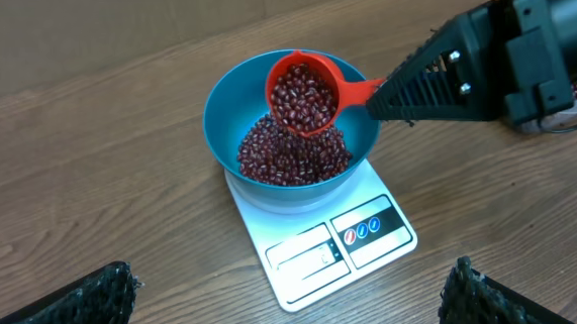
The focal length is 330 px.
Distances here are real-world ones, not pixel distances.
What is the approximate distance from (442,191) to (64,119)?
1.650ft

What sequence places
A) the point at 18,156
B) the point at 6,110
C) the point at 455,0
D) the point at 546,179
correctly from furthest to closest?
the point at 455,0, the point at 6,110, the point at 18,156, the point at 546,179

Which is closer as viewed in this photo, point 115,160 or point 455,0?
point 115,160

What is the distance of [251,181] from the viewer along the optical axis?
27.1 cm

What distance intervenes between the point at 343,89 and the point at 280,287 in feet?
0.622

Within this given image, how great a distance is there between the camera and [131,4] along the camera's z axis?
461 millimetres

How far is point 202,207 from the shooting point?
0.375 metres

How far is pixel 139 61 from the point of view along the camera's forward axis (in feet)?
1.691

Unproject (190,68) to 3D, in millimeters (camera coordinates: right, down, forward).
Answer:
(-148, -142, 501)

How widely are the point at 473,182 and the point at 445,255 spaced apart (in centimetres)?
10.0

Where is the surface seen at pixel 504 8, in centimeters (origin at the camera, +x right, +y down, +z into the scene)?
(11.4, -8.1, 17.0)

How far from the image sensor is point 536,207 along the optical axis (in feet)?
1.160

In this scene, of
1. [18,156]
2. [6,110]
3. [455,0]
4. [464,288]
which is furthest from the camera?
[455,0]

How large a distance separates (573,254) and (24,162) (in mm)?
642

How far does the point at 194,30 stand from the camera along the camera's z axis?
52.6 centimetres

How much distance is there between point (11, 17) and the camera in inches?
16.51

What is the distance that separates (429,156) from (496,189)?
0.264 ft

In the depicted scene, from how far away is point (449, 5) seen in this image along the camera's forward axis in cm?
55.3

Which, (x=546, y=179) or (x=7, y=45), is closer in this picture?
(x=546, y=179)

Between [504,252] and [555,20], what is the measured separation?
24.6 cm

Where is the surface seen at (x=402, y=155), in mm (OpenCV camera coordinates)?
(139, -7, 398)

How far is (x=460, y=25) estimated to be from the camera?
186 mm
